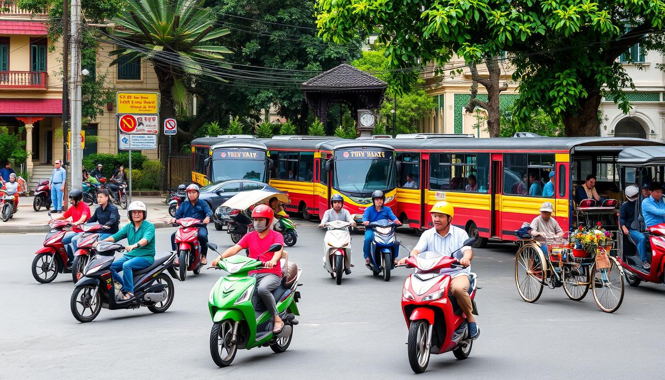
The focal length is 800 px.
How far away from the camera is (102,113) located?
131ft

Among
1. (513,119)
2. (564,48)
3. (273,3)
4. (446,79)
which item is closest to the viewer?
(564,48)

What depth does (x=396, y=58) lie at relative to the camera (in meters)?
18.5

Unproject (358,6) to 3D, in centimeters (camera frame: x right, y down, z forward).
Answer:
(59, -415, 1802)

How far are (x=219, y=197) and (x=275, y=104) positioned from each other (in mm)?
18782

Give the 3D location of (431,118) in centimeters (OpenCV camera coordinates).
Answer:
(717, -513, 5753)

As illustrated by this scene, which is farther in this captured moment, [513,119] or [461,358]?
[513,119]

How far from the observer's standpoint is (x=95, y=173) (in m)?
33.5

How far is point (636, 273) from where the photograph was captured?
520 inches

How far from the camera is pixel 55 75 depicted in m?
39.8

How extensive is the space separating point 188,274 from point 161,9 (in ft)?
83.6

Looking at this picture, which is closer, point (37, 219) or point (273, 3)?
point (37, 219)

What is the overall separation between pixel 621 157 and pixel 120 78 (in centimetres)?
3423

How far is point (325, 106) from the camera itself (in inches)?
1485

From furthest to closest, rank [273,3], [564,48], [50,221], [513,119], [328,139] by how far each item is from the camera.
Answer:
[273,3]
[328,139]
[513,119]
[564,48]
[50,221]

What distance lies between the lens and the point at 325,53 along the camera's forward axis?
42.2 m

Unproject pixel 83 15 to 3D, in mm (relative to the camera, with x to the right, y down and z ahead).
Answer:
(-10979, -7687, 35094)

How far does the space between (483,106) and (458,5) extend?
17.7 meters

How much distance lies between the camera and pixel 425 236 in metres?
8.30

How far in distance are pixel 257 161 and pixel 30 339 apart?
1847 cm

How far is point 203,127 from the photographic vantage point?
4428 cm

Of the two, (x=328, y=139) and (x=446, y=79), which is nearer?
(x=328, y=139)

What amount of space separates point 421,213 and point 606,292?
1187cm
